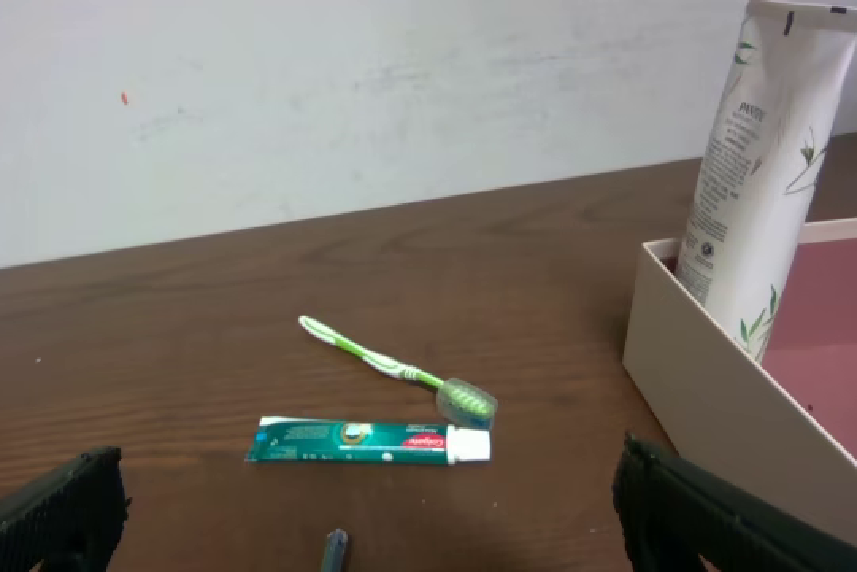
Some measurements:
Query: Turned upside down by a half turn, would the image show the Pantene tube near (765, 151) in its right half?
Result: no
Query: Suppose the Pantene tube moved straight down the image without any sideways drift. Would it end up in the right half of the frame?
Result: yes
